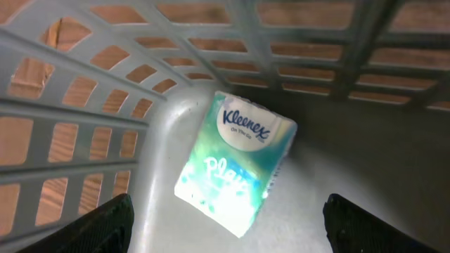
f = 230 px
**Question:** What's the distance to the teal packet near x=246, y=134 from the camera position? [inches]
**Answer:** 5.2 in.

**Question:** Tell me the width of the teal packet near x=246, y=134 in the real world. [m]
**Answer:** 0.052 m.

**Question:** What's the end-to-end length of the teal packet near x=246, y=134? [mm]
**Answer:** 73 mm.

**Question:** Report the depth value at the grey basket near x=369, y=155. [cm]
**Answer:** 13.3 cm.

